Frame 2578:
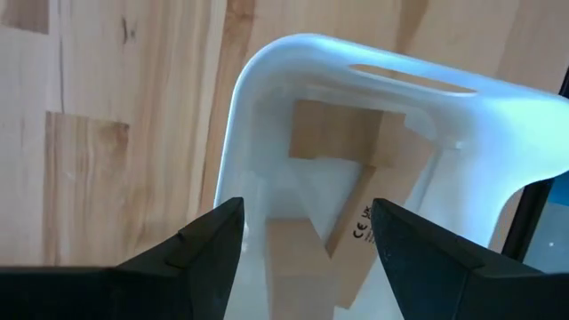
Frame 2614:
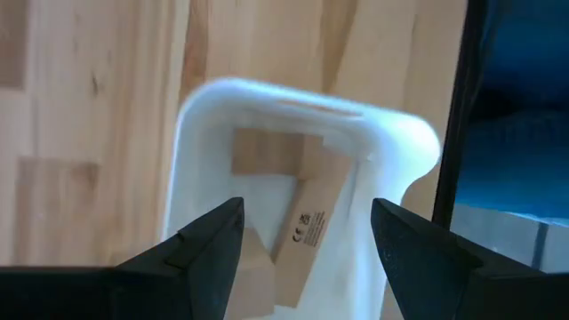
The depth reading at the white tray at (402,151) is 225 mm.
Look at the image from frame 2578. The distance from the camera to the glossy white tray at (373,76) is 171 mm.
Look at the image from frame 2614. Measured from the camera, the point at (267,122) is 217 mm away.
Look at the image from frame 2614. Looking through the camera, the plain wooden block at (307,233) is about 217 mm away.
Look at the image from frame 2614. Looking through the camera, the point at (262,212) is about 224 mm away.
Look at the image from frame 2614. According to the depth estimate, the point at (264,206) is 223 mm from the camera.
